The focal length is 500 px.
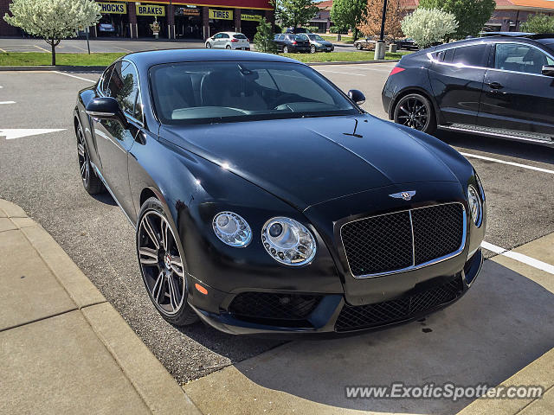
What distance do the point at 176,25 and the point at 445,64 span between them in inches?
2147

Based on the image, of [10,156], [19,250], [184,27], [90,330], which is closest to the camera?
[90,330]

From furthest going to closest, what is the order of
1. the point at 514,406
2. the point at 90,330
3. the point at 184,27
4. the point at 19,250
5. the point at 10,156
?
the point at 184,27 > the point at 10,156 > the point at 19,250 > the point at 90,330 > the point at 514,406

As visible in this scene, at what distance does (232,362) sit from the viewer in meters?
2.85

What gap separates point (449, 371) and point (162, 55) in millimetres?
3278

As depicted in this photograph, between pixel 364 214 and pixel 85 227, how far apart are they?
3.11 m

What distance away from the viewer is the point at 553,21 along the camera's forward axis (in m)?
51.9

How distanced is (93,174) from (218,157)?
2891 mm

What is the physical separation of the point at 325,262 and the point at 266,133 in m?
1.24

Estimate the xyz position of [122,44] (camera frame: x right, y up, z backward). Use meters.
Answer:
(-13.21, 13.95, -43.12)

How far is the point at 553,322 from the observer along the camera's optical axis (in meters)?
3.28

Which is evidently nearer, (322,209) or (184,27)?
(322,209)

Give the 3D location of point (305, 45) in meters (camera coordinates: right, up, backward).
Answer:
(2.17, 12.17, -37.84)

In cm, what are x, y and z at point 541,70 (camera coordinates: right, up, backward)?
(363, 188, -693)

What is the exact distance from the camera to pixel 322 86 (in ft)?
14.7

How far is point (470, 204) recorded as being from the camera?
10.1ft

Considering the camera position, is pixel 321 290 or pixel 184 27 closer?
pixel 321 290

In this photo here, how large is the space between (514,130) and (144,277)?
593cm

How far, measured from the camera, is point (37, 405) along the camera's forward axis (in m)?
2.43

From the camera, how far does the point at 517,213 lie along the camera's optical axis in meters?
5.21

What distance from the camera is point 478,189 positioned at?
3.28 m

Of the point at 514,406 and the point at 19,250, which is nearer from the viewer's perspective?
the point at 514,406

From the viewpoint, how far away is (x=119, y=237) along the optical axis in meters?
4.55
